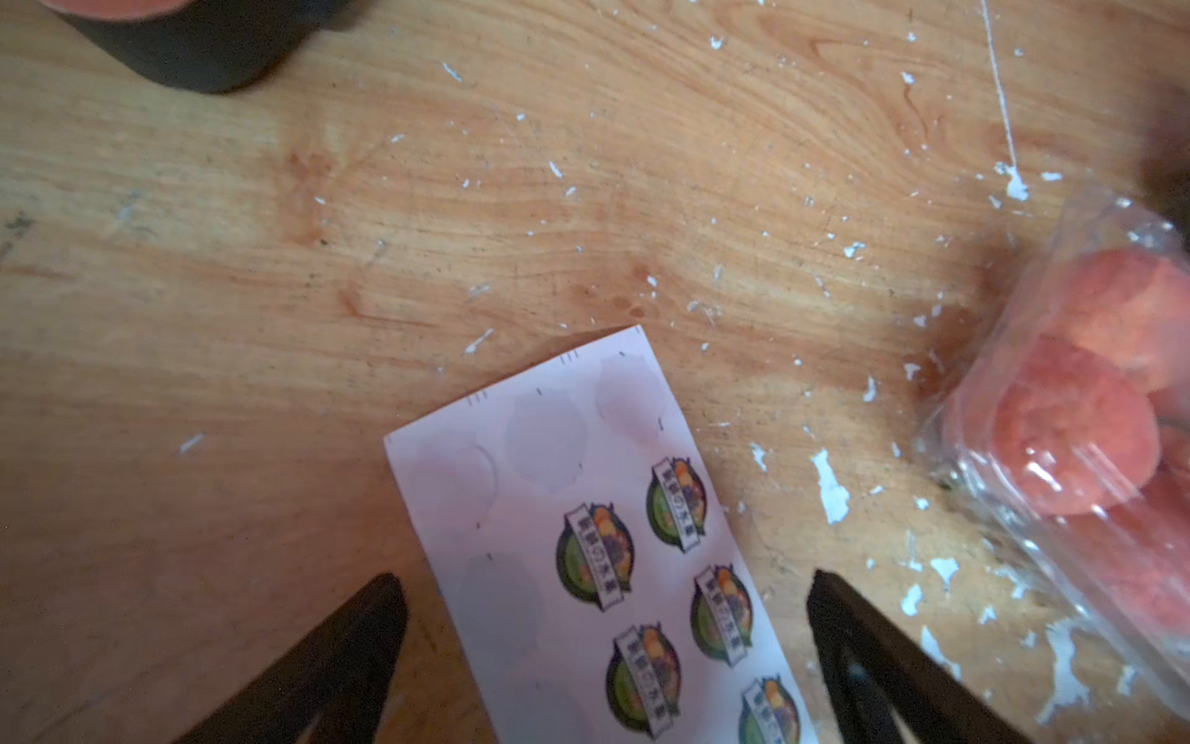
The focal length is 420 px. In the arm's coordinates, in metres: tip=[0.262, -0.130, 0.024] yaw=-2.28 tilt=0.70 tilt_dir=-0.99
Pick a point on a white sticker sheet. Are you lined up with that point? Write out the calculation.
White sticker sheet: pixel (566, 490)
Spot straight below the gripper: (592, 580)
Error right in the image ~ -0.007 m
Error up in the image ~ 0.020 m
Image right, in the arm's axes = (cos(yaw), sin(yaw)) = (cos(-2.28), sin(-2.28)) = (-0.651, -0.759)
Image up, in the arm's axes = (-sin(yaw), cos(yaw)) = (0.759, -0.651)
Move = error right * image right + error up * image up = -0.007 * (-0.651, -0.759) + 0.020 * (0.759, -0.651) = (0.020, -0.008) m
Goal = tip + move = (0.262, -0.130) + (0.020, -0.008) = (0.282, -0.138) m
Distance to move = sqrt(0.020**2 + (-0.008)**2) = 0.022 m
Lined up (within 0.02 m)? 0.022 >= 0.02, so no
